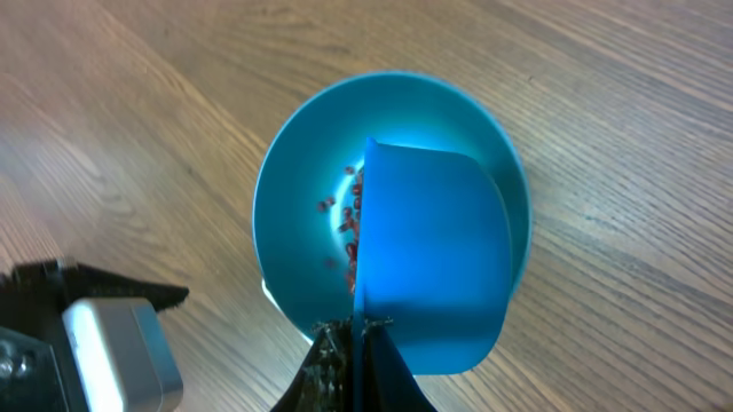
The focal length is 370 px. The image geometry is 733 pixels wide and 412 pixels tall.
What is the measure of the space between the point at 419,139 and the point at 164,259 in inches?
12.63

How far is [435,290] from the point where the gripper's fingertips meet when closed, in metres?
0.024

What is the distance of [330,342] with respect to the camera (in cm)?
7.7

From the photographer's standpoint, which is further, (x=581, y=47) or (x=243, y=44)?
(x=243, y=44)

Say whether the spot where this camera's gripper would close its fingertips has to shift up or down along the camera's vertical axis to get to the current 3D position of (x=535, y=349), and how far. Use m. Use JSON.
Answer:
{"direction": "down", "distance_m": 0.072}

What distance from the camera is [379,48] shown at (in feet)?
1.065

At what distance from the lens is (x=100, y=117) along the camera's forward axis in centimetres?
46.1

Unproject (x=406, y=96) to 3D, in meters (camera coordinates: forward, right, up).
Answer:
(0.222, 0.025, 0.064)

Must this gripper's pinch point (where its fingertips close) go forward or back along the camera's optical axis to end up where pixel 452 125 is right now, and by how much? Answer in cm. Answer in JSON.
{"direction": "forward", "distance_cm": 13.0}

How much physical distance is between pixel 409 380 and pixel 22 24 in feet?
2.437

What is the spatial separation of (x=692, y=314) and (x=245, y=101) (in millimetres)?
400

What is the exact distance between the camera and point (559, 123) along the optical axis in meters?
0.270

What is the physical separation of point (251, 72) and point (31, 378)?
1.072 ft

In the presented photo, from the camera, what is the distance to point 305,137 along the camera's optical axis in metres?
0.248

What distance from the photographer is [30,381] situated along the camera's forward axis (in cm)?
10.5

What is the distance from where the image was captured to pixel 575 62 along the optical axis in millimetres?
268

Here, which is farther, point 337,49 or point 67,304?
point 337,49

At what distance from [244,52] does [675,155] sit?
0.376 metres

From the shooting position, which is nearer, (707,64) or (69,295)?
(69,295)

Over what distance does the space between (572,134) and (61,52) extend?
0.622m

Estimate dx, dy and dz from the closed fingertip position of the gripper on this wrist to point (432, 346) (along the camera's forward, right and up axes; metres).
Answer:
(0.009, 0.020, -0.005)

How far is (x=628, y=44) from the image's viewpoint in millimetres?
256

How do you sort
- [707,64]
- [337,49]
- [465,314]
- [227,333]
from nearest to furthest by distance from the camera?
[465,314]
[707,64]
[337,49]
[227,333]

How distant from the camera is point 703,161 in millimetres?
238

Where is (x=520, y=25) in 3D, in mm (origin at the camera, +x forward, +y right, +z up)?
(283, 120, 137)

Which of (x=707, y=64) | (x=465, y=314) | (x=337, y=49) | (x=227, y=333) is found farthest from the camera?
(x=227, y=333)

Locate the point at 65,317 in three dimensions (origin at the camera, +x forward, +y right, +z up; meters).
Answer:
(0.111, -0.090, -0.034)
